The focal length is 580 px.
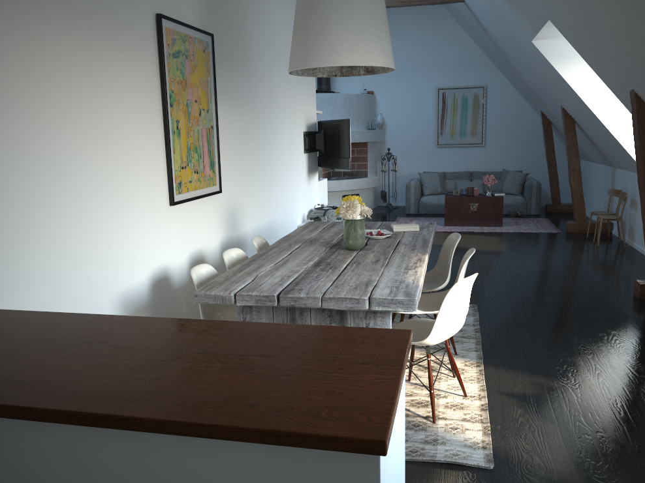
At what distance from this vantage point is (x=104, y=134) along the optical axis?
3051 millimetres

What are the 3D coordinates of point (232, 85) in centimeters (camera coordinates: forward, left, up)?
(477, 74, 129)

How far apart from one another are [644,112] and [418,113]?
711cm

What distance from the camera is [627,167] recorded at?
769 cm

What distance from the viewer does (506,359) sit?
398 cm

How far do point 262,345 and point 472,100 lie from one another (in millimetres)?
10732

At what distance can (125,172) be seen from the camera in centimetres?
325

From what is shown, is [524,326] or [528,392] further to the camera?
[524,326]

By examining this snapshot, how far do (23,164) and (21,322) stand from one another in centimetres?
76

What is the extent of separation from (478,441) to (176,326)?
5.73ft

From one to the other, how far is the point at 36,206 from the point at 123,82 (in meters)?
0.99

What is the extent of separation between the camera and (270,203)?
5784 millimetres

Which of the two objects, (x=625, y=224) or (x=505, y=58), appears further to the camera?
(x=505, y=58)

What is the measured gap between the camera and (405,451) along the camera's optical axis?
286 centimetres

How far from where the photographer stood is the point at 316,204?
7695mm

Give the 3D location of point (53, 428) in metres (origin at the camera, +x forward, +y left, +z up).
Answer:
(1.48, 0.69, -0.48)

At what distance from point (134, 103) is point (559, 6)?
12.4 ft

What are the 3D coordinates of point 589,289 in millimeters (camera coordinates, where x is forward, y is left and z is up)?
(5640, -2605, -465)

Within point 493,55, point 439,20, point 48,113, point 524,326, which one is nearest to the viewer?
point 48,113

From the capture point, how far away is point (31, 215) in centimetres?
254

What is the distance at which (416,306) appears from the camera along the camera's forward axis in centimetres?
275

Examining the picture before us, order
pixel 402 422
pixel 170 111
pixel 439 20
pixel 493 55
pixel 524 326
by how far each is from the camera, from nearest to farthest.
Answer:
pixel 402 422, pixel 170 111, pixel 524 326, pixel 493 55, pixel 439 20
